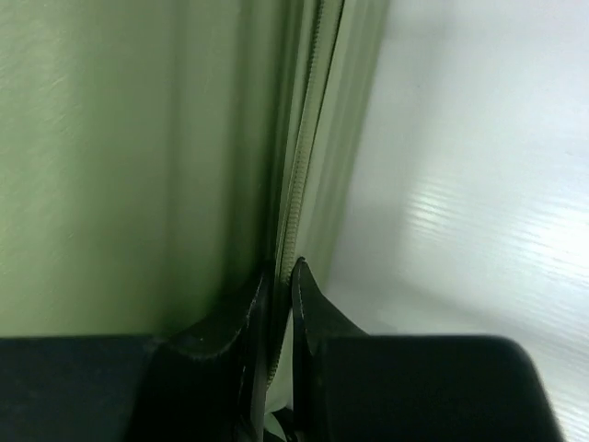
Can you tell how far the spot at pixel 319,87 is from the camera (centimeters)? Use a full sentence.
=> The spot at pixel 319,87 is at a depth of 13.7 cm.
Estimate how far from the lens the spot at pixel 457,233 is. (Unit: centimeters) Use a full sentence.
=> The depth at the spot at pixel 457,233 is 21.2 cm.
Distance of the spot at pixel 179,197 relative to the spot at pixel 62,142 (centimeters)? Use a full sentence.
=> The spot at pixel 62,142 and the spot at pixel 179,197 are 3.9 cm apart.
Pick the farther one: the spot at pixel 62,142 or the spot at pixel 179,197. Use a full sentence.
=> Between the spot at pixel 62,142 and the spot at pixel 179,197, the object deeper in the scene is the spot at pixel 179,197.
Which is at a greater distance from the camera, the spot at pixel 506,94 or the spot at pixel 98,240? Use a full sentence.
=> In terms of distance to the camera, between the spot at pixel 506,94 and the spot at pixel 98,240 the larger belongs to the spot at pixel 506,94.
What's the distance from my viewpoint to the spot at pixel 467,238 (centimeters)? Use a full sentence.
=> The spot at pixel 467,238 has a depth from the camera of 21.0 cm.
